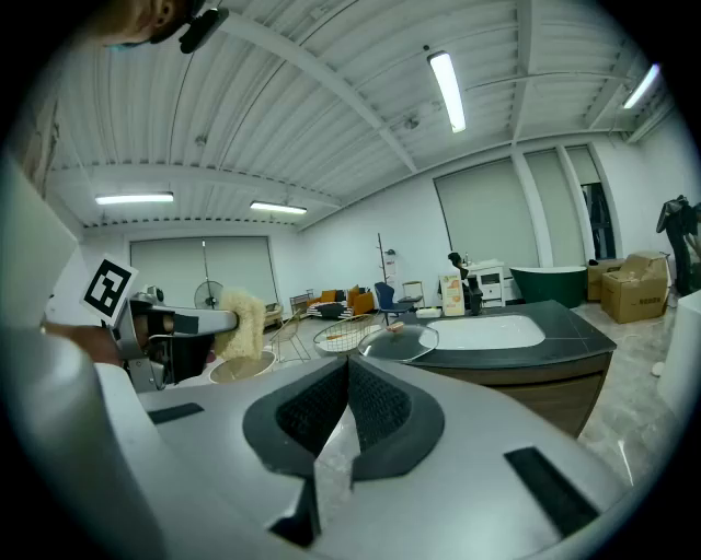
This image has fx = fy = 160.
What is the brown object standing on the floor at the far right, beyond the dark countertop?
It is a cardboard box.
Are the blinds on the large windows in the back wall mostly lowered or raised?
Mostly lowered
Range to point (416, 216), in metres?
3.15 m.
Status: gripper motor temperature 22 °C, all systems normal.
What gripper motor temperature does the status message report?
The reported gripper motor temperature is 22 °C.
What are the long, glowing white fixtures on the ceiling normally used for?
Lighting the room
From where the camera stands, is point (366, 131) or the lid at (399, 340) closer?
The lid at (399, 340).
